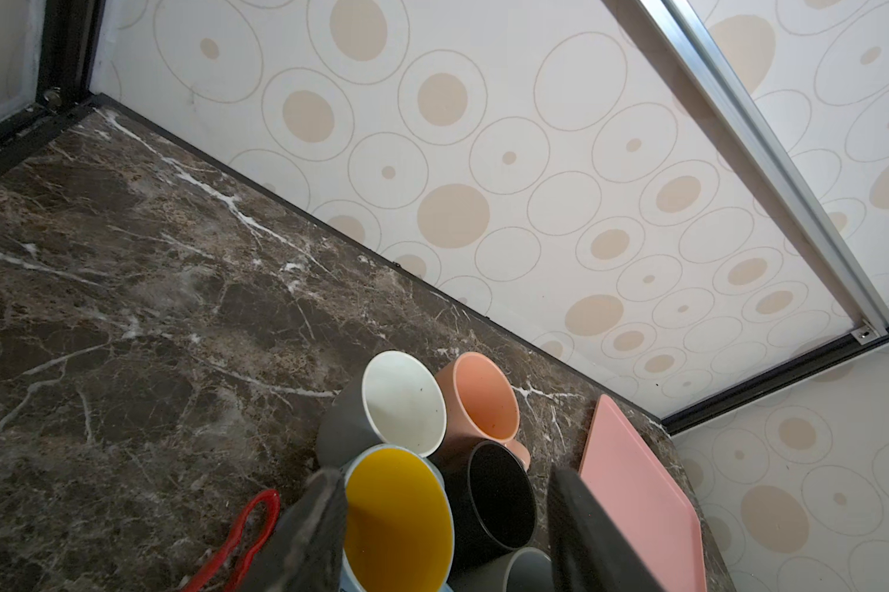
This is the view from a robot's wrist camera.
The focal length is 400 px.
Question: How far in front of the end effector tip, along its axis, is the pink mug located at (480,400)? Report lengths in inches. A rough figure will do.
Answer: 10 inches

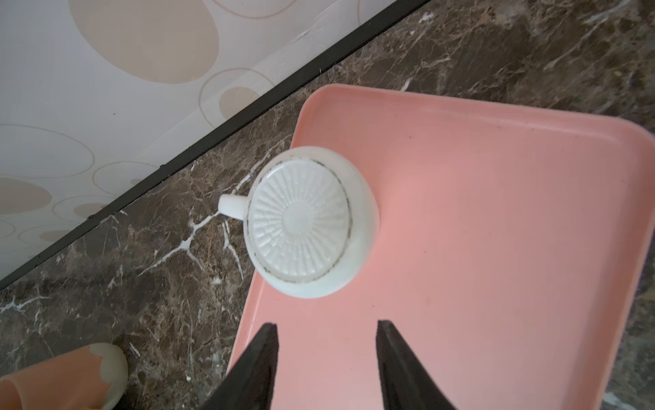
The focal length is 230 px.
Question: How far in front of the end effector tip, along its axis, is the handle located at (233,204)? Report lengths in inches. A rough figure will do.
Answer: 4 inches

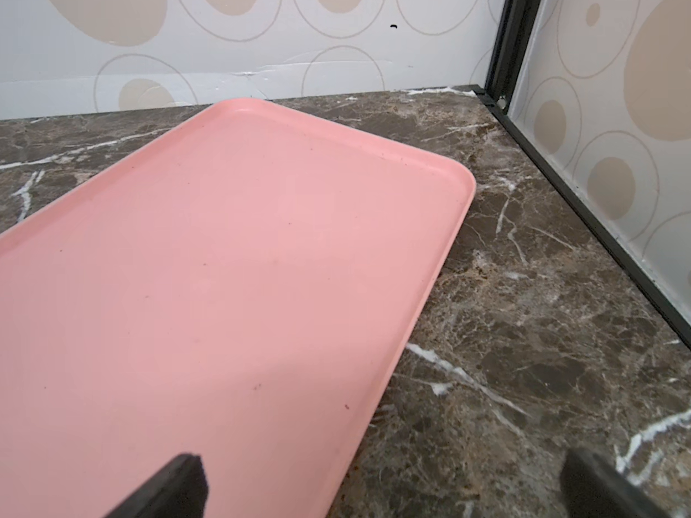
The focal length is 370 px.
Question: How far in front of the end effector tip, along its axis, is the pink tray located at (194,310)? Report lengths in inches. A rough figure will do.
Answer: 5 inches

